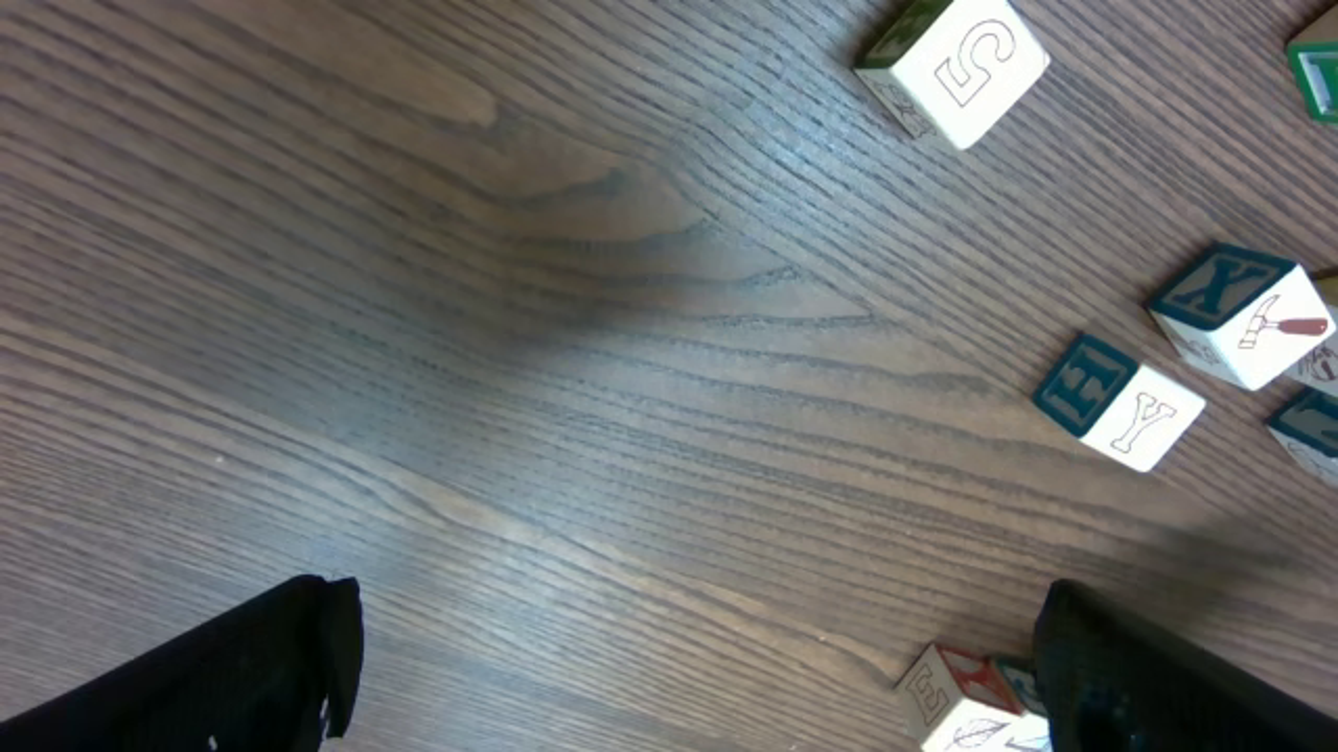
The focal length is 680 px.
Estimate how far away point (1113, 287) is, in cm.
22.8
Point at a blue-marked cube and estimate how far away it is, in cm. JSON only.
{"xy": [1303, 427], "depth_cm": 24.4}
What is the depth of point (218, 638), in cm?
7.2
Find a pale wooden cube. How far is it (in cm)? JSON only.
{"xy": [1242, 316], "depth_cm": 20.3}
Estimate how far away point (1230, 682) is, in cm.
6.5
